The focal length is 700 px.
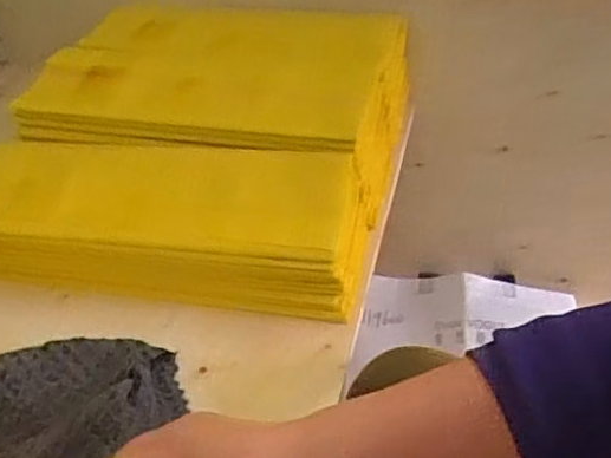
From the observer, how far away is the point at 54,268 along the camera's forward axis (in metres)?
0.656

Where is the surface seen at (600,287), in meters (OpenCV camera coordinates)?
(0.437, 0.087, 1.043)

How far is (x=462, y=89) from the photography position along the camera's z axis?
2.989 ft

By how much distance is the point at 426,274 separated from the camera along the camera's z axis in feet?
3.481

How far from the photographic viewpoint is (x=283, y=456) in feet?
1.257

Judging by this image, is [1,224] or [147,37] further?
[147,37]

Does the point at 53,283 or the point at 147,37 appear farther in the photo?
the point at 147,37

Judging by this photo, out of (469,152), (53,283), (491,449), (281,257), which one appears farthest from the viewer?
(469,152)

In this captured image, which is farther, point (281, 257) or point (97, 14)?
point (97, 14)

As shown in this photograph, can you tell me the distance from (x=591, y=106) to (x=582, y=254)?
0.774 feet

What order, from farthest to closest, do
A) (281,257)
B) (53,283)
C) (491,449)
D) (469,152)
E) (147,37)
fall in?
(469,152)
(147,37)
(53,283)
(281,257)
(491,449)

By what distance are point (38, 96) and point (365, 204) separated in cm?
38.4

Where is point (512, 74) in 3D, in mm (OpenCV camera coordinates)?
(263, -196, 896)

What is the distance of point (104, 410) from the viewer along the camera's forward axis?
0.529 meters

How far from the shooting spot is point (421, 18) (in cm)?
86.5

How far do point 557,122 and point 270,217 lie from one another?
469 mm

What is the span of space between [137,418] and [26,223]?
21.9 centimetres

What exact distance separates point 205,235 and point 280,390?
0.488 feet

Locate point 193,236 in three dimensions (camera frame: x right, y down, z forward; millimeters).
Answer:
(-99, 7, 616)

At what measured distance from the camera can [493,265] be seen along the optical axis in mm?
1054

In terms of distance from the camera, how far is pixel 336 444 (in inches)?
15.03

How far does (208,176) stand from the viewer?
662 millimetres

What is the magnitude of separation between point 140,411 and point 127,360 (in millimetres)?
53
